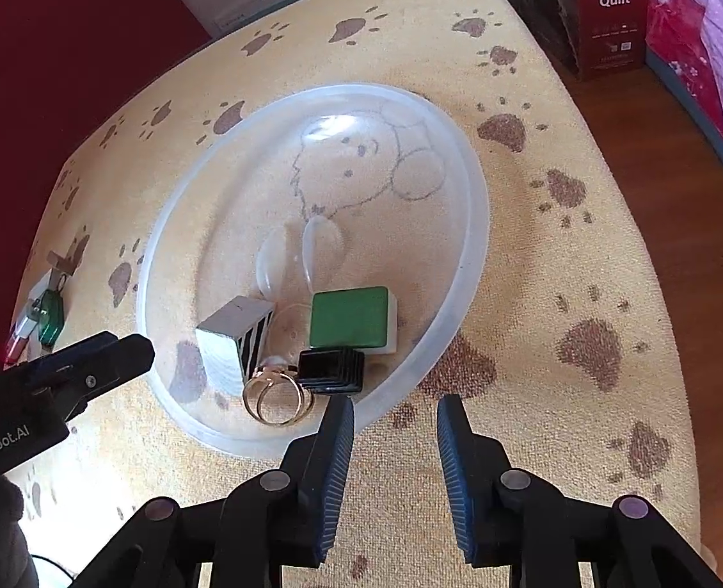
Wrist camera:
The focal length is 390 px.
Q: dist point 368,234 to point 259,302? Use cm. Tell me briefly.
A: The vector from point 368,234 to point 259,302 has a length of 7.4 cm.
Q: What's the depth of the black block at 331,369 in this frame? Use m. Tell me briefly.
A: The distance between the lens and the black block at 331,369 is 0.173 m.
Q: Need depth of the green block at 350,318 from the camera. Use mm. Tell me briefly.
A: The distance from the camera to the green block at 350,318 is 183 mm.
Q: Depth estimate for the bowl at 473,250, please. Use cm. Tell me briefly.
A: From where the picture was taken, the bowl at 473,250 is about 15.4 cm away.
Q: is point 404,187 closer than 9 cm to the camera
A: no
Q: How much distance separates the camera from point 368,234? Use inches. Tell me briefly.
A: Measured from the camera, point 368,234 is 8.7 in away.
